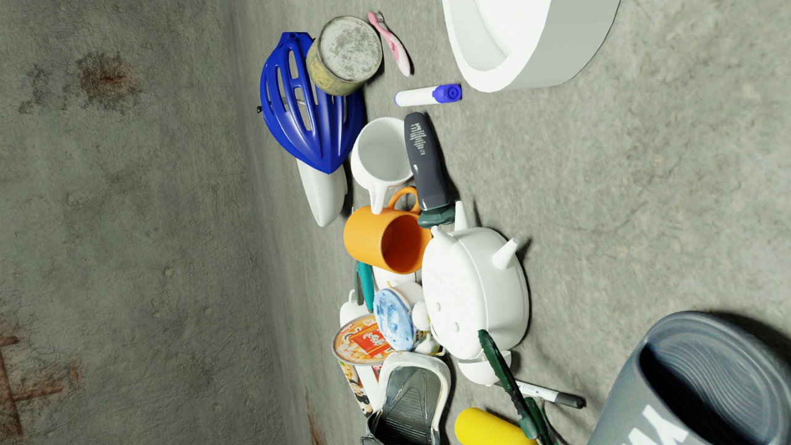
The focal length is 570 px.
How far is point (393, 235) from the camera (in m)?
0.689
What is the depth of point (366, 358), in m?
0.761
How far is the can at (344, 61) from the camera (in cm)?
78.0
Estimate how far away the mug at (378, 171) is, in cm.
71.0
